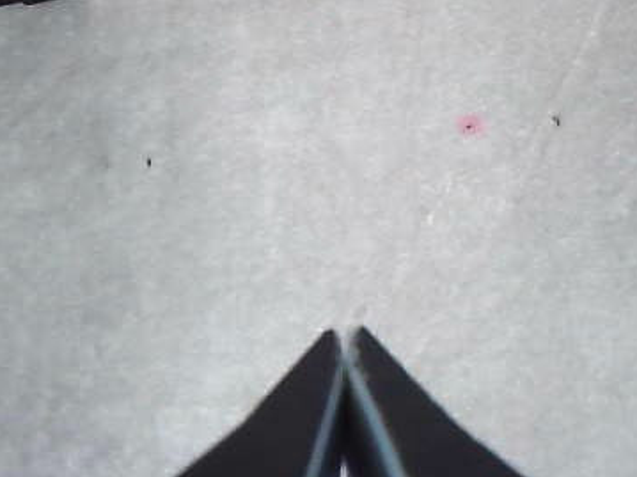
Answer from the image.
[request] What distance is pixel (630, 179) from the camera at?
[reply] around 32.8 centimeters
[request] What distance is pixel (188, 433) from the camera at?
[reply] around 37.6 centimeters
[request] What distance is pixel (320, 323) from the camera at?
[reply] around 36.3 centimeters
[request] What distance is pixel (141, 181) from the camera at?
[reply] around 40.4 centimeters
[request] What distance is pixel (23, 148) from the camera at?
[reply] around 43.0 centimeters
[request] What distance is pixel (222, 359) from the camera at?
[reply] around 37.6 centimeters
